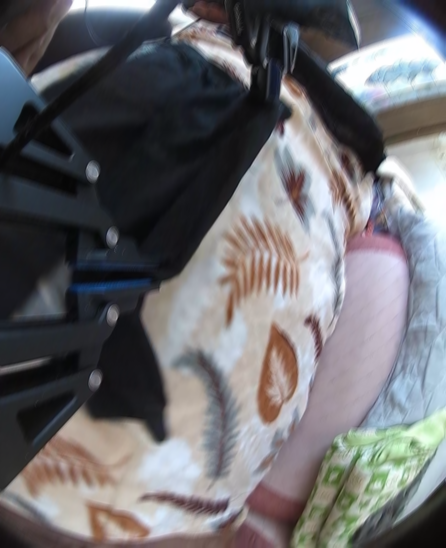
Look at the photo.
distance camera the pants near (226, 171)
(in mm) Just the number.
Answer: 151
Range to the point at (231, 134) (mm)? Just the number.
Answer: 157
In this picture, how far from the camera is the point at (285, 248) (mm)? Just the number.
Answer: 299
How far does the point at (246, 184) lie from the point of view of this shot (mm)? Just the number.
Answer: 267
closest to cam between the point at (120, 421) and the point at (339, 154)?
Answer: point at (120, 421)
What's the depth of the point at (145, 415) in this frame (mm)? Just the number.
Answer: 164
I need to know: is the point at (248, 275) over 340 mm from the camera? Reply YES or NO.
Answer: NO
